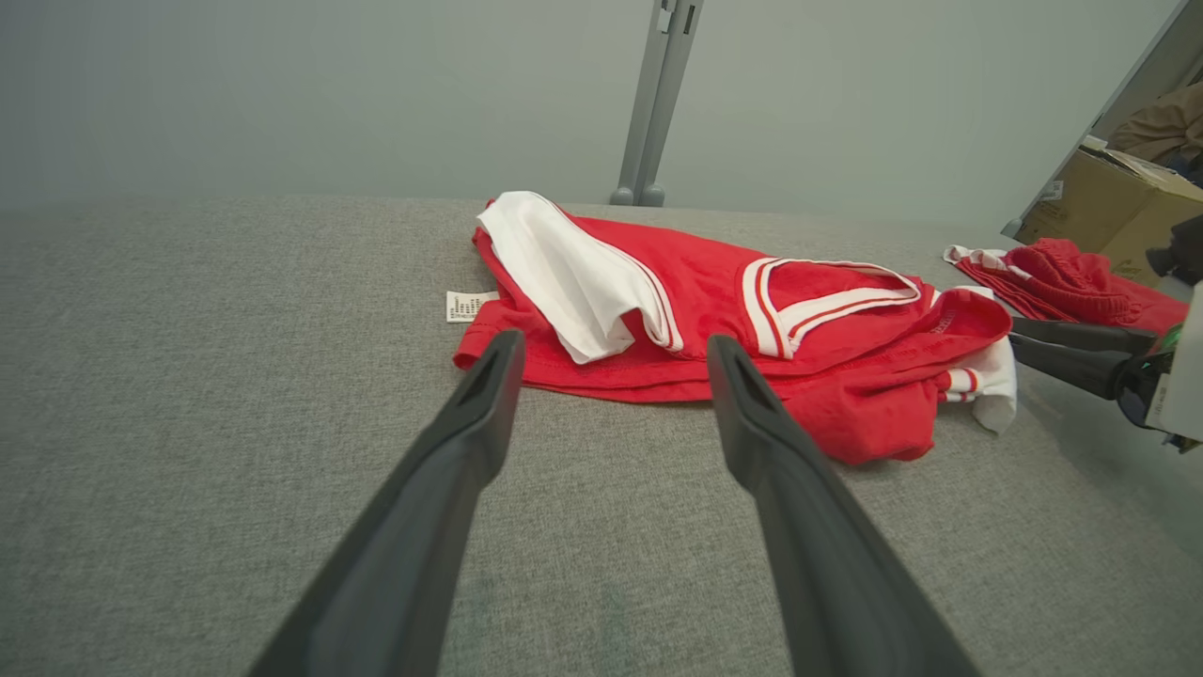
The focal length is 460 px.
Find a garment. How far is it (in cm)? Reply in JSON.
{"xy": [620, 292], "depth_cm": 21.1}
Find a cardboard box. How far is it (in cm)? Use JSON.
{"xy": [1113, 203], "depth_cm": 86.1}
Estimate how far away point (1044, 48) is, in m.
0.722
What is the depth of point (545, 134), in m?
0.617
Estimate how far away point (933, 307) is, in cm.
26.5
